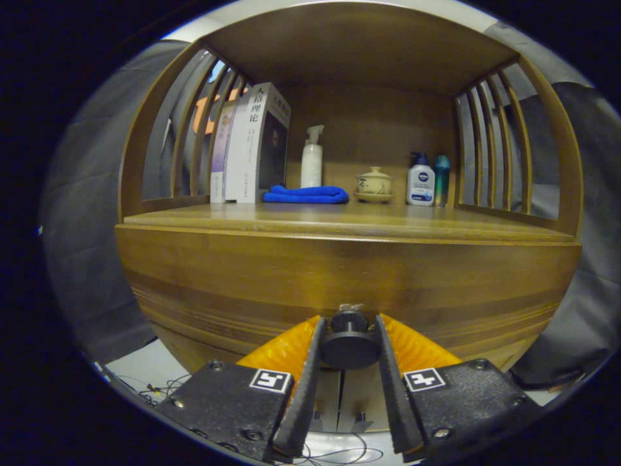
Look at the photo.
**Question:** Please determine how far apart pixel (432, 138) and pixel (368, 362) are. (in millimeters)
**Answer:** distance from pixel (432, 138) to pixel (368, 362) is roughly 535mm

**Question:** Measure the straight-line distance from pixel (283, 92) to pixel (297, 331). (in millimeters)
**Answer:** The distance from pixel (283, 92) to pixel (297, 331) is 598mm.

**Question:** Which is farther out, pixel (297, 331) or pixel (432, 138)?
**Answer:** Of pixel (297, 331) and pixel (432, 138), the one with the larger depth is pixel (432, 138).

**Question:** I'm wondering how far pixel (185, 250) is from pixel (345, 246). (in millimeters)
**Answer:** The vector from pixel (345, 246) to pixel (185, 250) has a length of 133mm.

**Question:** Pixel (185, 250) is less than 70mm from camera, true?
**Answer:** No

